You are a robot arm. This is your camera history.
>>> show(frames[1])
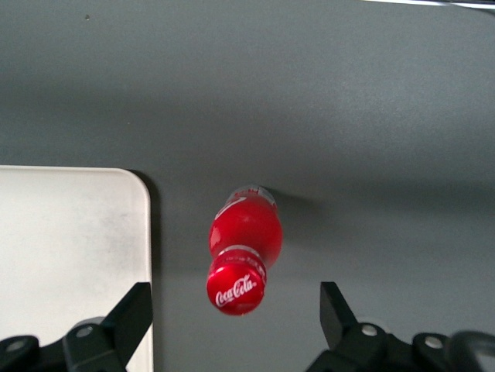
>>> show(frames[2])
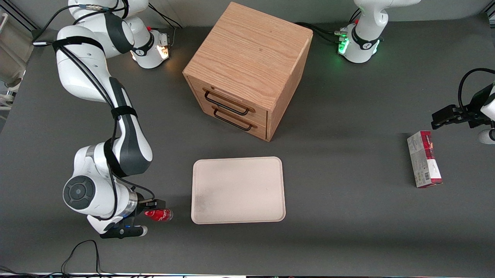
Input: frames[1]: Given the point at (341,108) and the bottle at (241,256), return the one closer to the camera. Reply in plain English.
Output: The bottle at (241,256) is closer to the camera.
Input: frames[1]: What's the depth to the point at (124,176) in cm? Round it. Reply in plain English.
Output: The point at (124,176) sits about 30 cm away.
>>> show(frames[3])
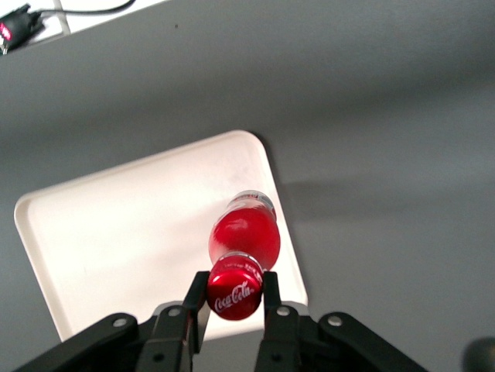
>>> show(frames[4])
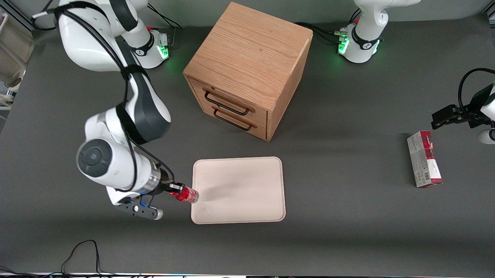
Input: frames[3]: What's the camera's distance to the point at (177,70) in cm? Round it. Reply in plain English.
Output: Roughly 37 cm from the viewpoint.
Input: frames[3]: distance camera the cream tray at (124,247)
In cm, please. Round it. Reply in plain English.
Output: Somewhere near 41 cm.
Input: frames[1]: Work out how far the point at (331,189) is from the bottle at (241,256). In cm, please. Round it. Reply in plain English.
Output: ~18 cm
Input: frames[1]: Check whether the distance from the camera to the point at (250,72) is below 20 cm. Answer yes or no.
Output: No
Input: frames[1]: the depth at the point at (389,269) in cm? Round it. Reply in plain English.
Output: About 31 cm from the camera.
